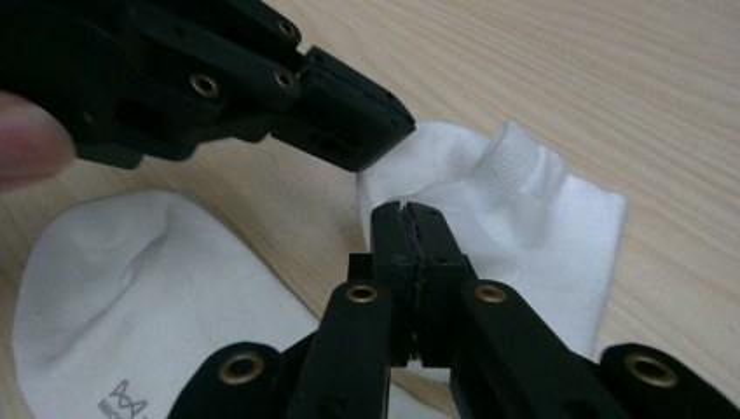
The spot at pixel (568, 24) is 0.0 cm above the table.
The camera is 14.0 cm above the table.
